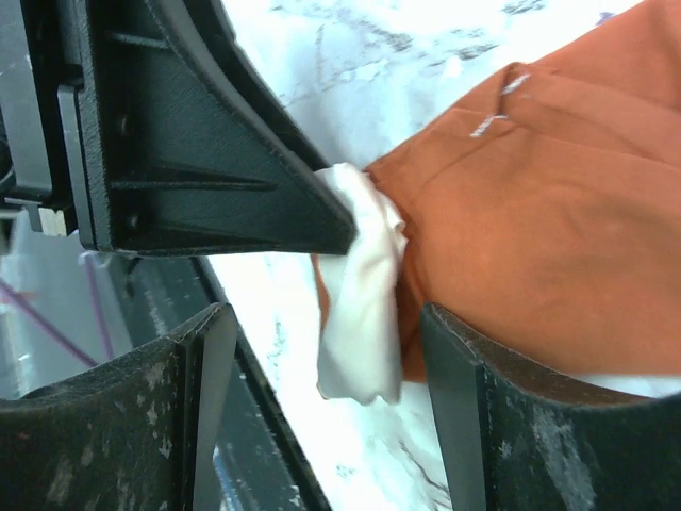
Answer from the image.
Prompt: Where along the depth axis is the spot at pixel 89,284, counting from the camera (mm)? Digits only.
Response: 442

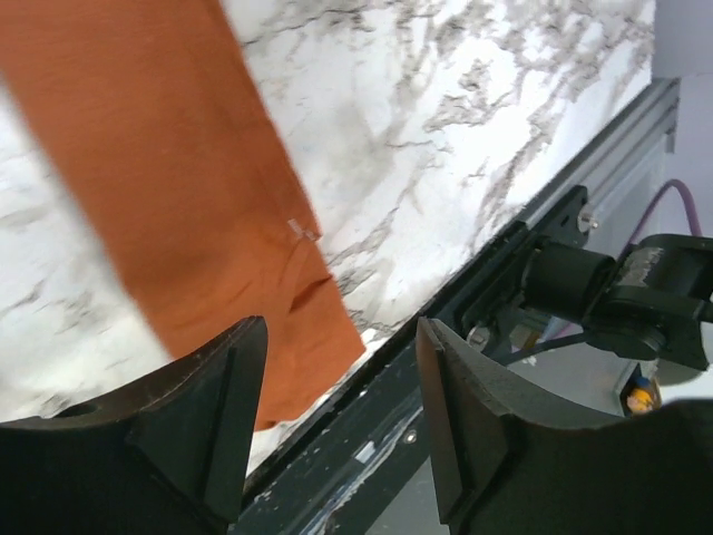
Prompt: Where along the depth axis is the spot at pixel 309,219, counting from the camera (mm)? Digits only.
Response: 230

